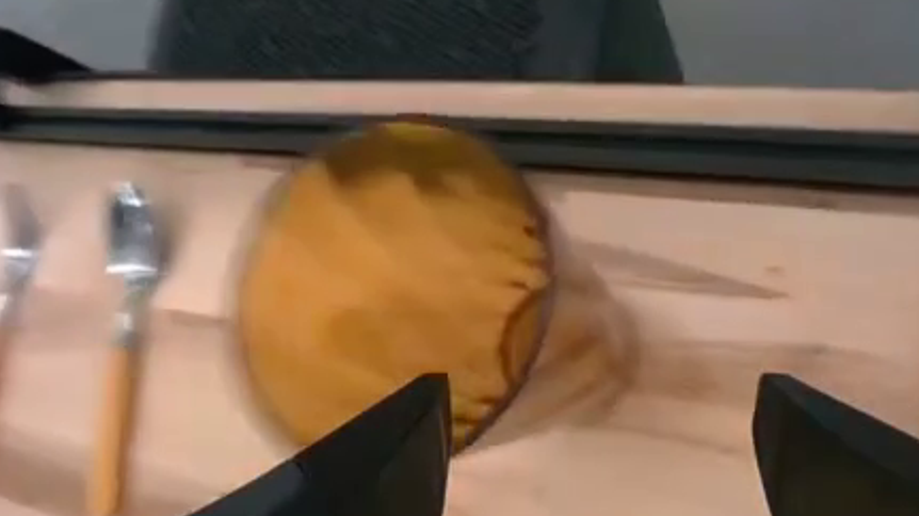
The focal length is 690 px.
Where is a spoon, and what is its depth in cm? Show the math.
Pixel: (133, 227)
Opposite edges: (114, 514), (139, 191)
Apparent size = sqrt((139 - 114)^2 + (514 - 191)^2) = 324 px
True size: about 18.6 cm
Distance = focal length * true size / apparent size = 690 * 18.6 / 324 = 39.6 cm
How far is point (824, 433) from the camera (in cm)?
8.3
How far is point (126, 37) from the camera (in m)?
1.717
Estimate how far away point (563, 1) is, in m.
0.672
